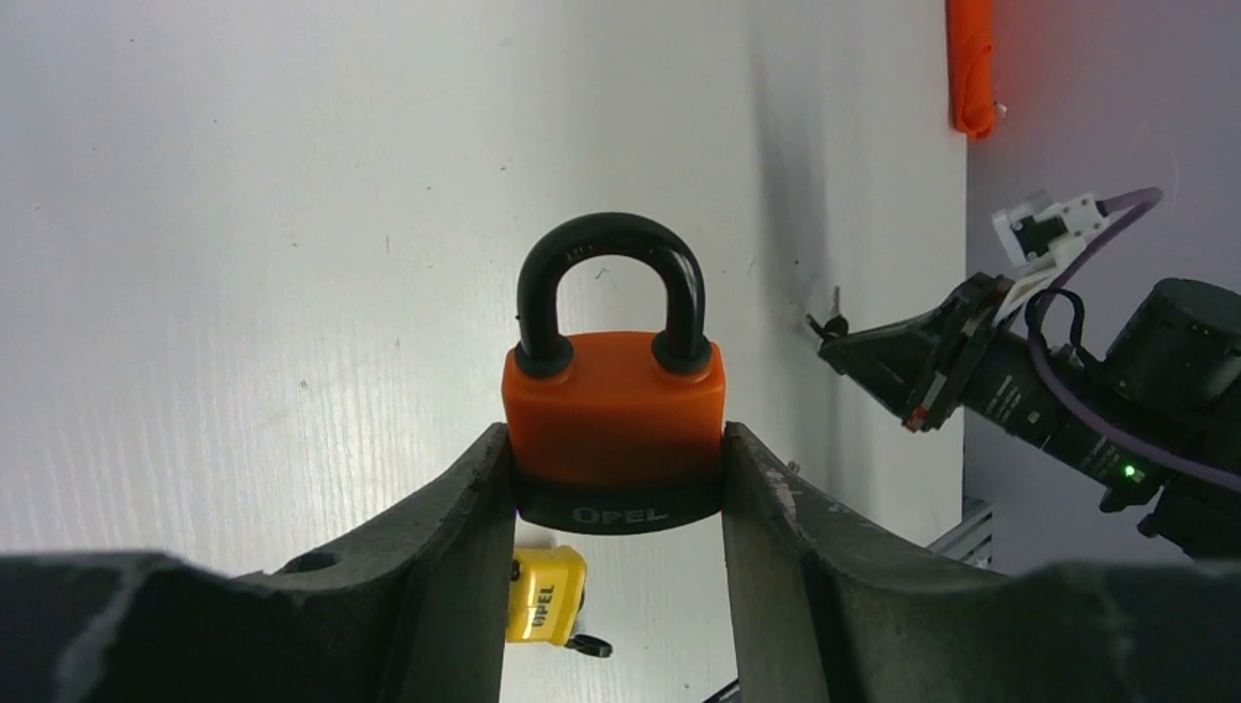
(1) If the photo were flipped upside down, which of the orange padlock or the black shackle would end up nearer the top edge?
Solution: The orange padlock.
(2) If you crop this photo a little at a time from the bottom edge, which of the black shackle or the orange padlock gets cut off first?
Solution: The orange padlock.
